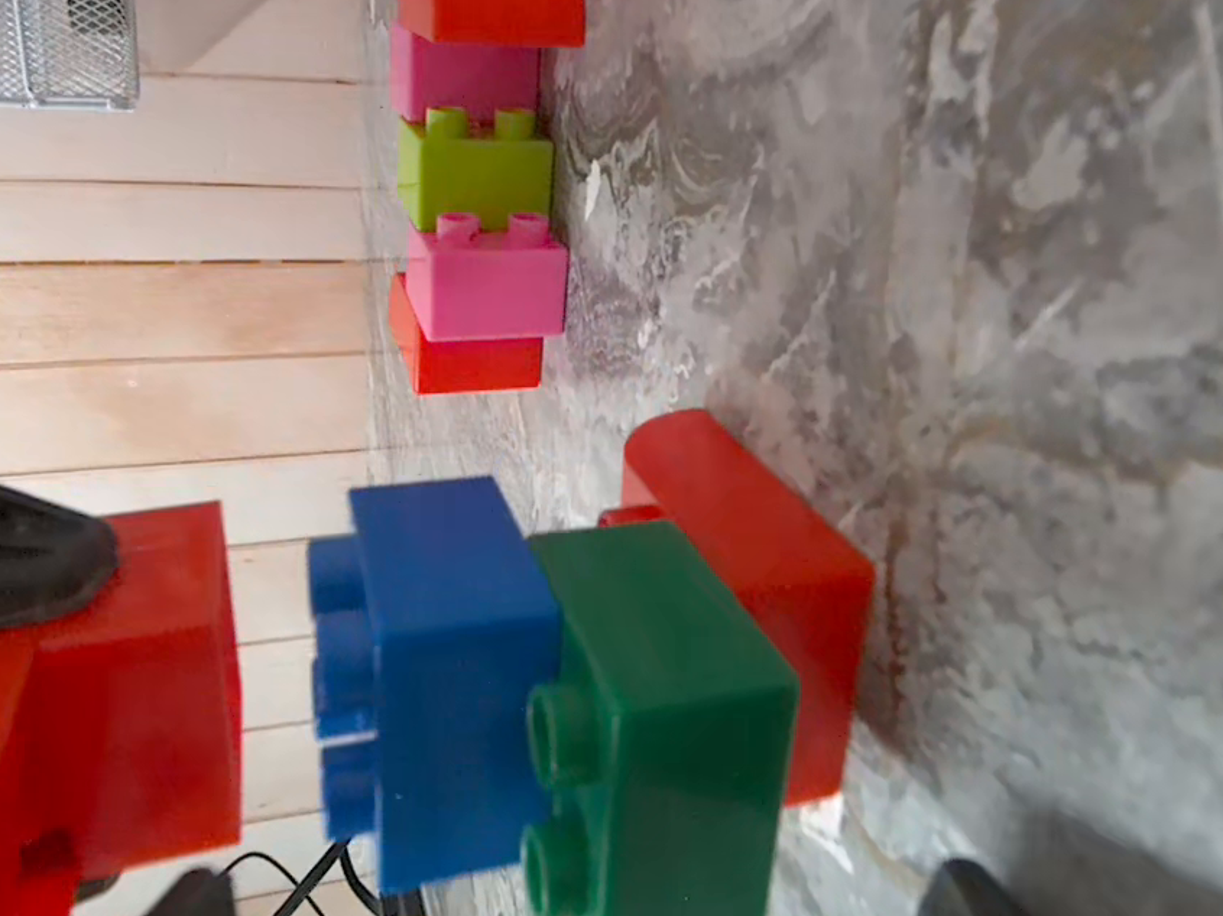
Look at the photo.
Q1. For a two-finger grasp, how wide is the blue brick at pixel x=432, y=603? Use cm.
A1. Approx. 2.4cm.

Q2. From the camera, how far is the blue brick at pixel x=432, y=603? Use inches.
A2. Approx. 3.9in.

